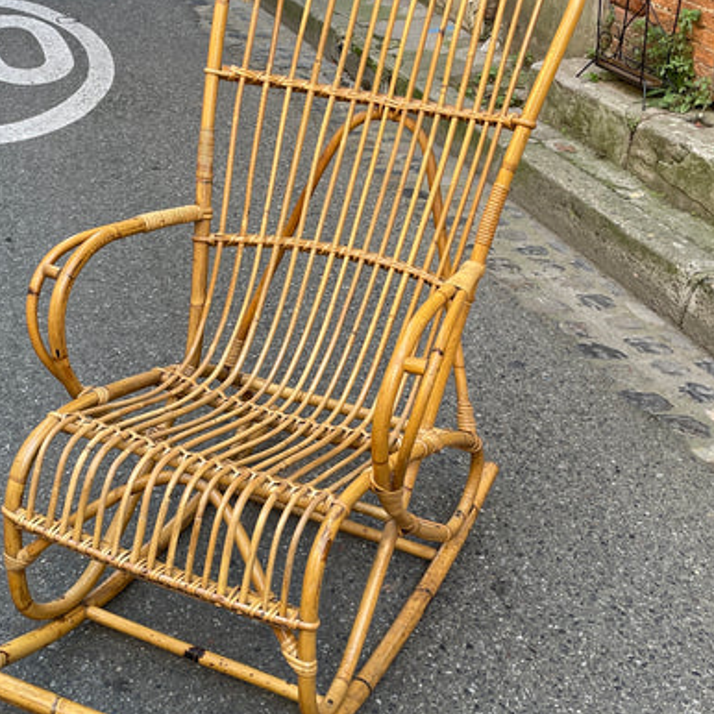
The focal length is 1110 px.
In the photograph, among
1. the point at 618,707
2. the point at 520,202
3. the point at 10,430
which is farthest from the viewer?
the point at 520,202

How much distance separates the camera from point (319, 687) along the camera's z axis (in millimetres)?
2278

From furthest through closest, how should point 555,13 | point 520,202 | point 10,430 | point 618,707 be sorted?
point 555,13 → point 520,202 → point 10,430 → point 618,707

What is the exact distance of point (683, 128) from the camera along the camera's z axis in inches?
157

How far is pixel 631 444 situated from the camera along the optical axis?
301cm

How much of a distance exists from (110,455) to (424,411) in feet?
3.69

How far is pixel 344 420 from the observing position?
2456 mm

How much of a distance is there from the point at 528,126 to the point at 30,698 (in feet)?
5.06

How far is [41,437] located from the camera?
6.84 ft

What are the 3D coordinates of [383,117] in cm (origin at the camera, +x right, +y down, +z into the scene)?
(6, -57, 265)

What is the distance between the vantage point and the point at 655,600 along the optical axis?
2498 millimetres

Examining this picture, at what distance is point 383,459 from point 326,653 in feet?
2.00

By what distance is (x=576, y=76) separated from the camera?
4546mm

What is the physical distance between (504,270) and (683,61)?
108 centimetres

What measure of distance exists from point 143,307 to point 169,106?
1.93 metres

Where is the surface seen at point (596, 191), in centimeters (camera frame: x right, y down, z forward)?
(86, -60, 406)

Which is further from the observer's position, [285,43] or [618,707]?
[285,43]

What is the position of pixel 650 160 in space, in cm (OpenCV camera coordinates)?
(105, -71, 406)

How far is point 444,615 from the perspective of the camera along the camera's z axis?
2.46m

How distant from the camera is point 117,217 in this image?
4178mm

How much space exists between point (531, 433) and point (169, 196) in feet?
6.44

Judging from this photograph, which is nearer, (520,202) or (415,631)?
(415,631)

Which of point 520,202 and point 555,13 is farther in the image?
point 555,13
